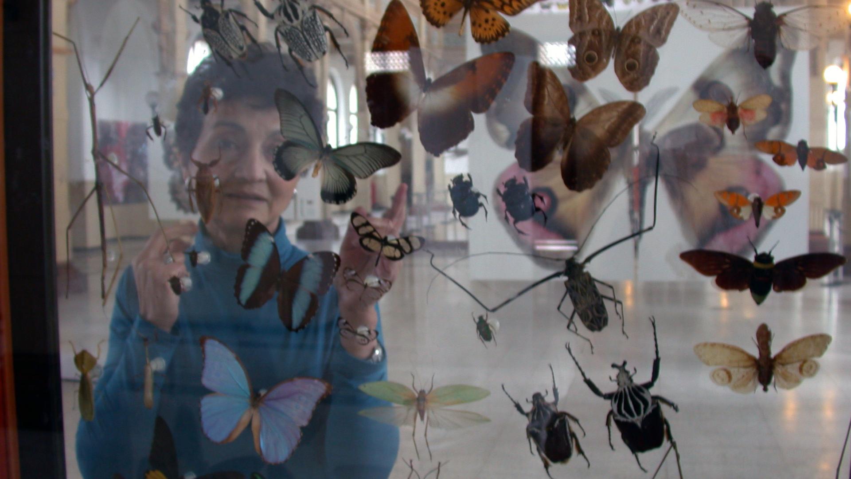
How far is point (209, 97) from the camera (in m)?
1.094
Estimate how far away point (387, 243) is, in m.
1.020
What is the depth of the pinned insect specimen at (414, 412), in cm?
102.2
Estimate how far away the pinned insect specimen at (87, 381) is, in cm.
117.5
